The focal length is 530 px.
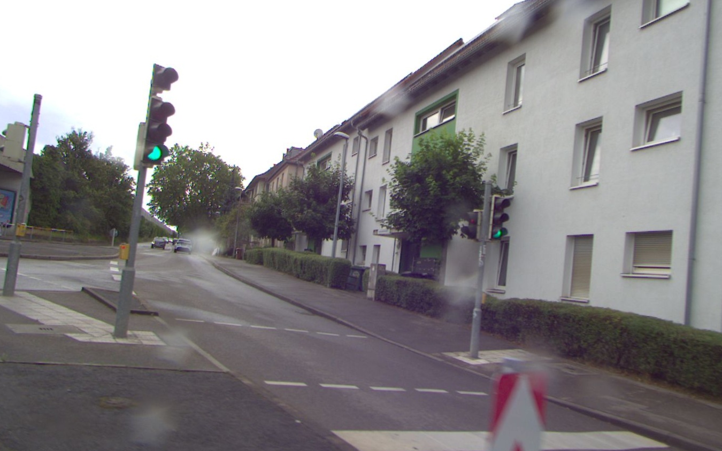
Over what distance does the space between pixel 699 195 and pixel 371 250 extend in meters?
17.1

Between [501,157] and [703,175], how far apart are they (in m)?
7.02

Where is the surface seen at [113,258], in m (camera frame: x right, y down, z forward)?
(-10.10, 1.33, 21.56)

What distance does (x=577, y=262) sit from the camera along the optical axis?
1316 centimetres

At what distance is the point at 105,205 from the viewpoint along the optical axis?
53.9 m

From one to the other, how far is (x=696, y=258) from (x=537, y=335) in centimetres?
343

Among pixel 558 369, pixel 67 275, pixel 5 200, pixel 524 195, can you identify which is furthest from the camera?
pixel 5 200

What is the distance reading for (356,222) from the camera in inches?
1130

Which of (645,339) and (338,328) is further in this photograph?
(338,328)

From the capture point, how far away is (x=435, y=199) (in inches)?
607

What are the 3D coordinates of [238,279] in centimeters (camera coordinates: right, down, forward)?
(-502, 212, 2166)

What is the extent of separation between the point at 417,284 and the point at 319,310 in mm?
3181

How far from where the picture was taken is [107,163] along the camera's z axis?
64693 millimetres

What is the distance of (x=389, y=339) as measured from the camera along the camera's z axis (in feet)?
36.6

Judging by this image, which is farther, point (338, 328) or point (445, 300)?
point (445, 300)

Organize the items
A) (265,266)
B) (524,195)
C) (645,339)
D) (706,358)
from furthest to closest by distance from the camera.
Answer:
(265,266) > (524,195) > (645,339) > (706,358)

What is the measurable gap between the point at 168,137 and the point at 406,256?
16.6 meters

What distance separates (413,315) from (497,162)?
5.49m

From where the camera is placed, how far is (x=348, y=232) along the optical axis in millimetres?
27574

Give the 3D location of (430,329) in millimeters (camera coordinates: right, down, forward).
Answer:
(1730, 2468, 12927)

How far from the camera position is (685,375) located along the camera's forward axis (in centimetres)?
895

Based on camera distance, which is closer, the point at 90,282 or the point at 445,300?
the point at 90,282

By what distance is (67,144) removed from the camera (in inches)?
2013
